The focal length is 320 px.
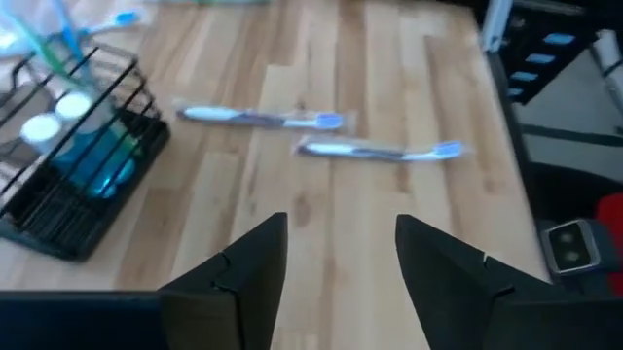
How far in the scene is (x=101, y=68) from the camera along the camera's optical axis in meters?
0.370

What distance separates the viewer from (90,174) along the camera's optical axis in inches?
10.16

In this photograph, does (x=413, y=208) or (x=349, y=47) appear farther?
(x=349, y=47)

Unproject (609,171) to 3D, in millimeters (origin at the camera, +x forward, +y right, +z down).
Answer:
(1500, 1426, -29)

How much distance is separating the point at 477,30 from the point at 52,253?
2.009 feet

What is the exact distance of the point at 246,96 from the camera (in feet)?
1.230

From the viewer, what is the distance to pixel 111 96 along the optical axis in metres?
0.241

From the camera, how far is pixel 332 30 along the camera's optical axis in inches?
17.84

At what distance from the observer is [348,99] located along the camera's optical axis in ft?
1.290

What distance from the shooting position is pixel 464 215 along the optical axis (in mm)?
333

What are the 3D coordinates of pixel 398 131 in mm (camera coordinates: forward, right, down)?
(377, 102, -55)

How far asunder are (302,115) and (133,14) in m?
0.265

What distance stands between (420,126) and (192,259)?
0.963 feet

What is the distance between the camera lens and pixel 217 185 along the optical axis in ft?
1.038

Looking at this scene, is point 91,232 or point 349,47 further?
point 349,47

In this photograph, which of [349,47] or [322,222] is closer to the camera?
[322,222]

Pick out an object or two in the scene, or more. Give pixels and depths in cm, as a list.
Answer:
- caddy [79,166]: 24.3 cm

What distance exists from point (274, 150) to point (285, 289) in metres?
0.146
